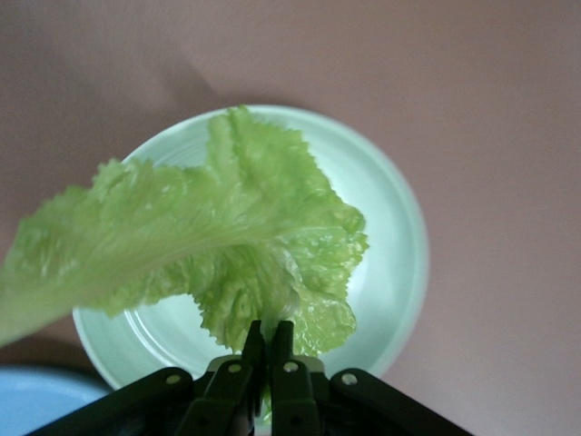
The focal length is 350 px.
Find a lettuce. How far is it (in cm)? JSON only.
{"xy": [249, 232], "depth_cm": 16.8}
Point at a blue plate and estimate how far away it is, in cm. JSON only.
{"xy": [37, 395], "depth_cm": 19.9}
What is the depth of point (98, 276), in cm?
16.1
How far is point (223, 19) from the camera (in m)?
0.182
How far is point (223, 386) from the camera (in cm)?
10.5
